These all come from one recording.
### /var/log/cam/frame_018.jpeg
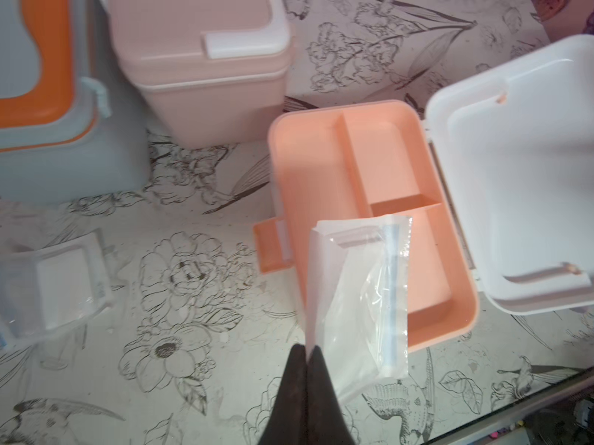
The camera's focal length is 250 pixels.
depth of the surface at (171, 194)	33.4 centimetres
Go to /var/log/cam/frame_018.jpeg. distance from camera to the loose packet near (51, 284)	29.4 centimetres
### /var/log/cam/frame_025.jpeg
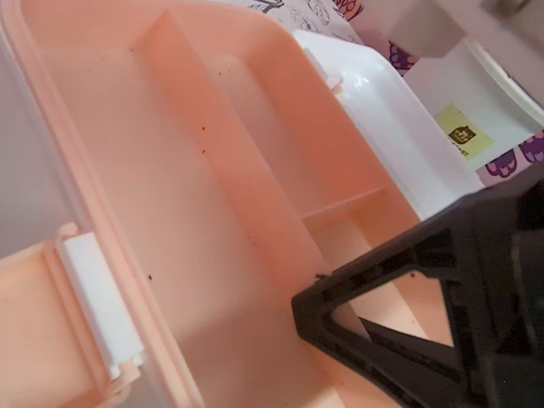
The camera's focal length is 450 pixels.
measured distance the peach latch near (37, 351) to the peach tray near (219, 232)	9.4 centimetres
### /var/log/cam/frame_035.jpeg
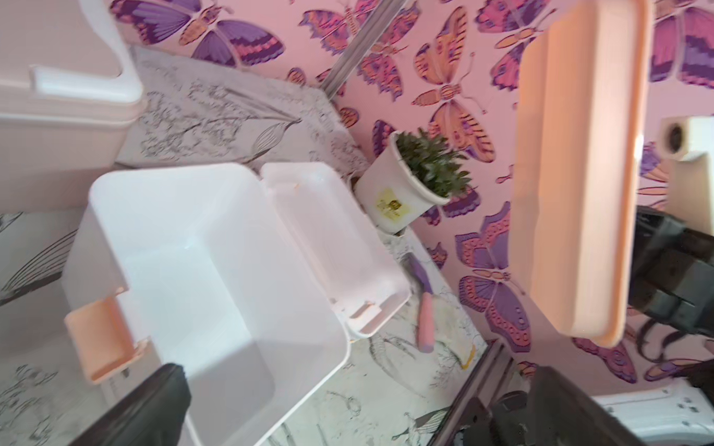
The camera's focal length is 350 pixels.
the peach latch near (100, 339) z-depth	23.3 centimetres
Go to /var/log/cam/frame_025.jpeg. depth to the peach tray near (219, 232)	18.8 centimetres
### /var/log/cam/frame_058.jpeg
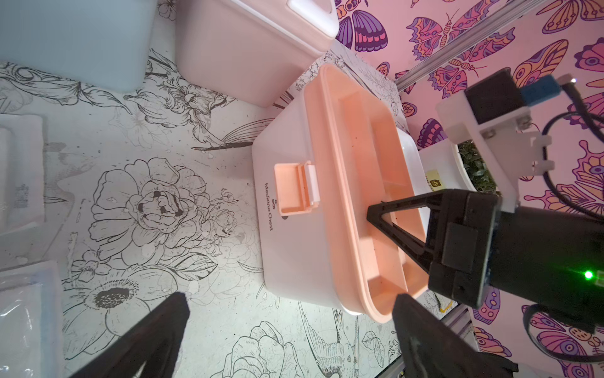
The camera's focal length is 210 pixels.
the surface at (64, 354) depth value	15.9 centimetres
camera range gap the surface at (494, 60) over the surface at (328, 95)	43.2 centimetres
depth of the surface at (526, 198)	55.4 centimetres
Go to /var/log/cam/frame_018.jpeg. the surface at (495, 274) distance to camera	23.3 centimetres
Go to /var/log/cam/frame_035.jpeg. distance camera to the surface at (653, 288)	25.5 centimetres
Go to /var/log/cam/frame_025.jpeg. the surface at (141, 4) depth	18.7 centimetres
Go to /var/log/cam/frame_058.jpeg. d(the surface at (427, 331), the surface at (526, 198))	74.7 centimetres
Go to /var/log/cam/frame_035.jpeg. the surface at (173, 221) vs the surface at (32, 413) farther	the surface at (173, 221)
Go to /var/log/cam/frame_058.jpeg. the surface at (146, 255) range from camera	20.5 centimetres
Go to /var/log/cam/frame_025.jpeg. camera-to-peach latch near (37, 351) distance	10.2 centimetres
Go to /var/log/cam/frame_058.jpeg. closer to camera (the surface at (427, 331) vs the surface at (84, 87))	the surface at (427, 331)
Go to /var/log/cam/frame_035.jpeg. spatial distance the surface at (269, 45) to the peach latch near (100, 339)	66.2 centimetres
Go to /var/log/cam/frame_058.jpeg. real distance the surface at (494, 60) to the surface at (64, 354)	101.6 centimetres
